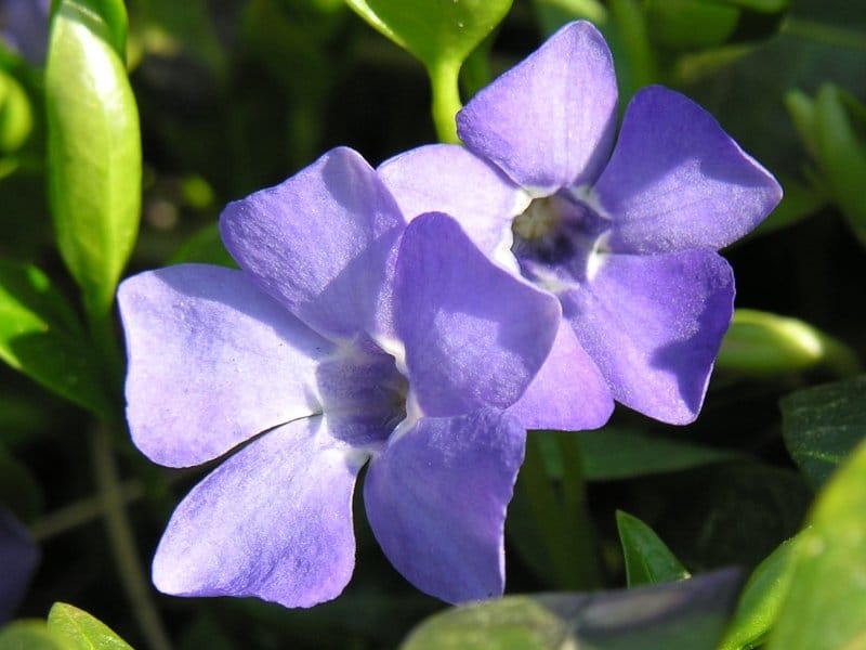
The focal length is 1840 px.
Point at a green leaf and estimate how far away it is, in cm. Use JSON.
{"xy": [639, 454], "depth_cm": 14.1}
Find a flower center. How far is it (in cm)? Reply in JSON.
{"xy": [559, 241], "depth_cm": 13.4}
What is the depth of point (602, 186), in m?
0.13
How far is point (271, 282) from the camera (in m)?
0.12
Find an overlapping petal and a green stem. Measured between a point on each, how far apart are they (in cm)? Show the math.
Overlapping petal: pixel (267, 521), depth: about 11.7 cm
Green stem: pixel (561, 511), depth: about 13.5 cm
Gap across the image: about 2.0 cm
Depth gap = 13.5 - 11.7 = 1.8 cm
Distance = sqrt(gap across the image^2 + depth gap^2) = sqrt(2.0^2 + 1.8^2) = 2.7 cm
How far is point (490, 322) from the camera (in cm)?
11.1
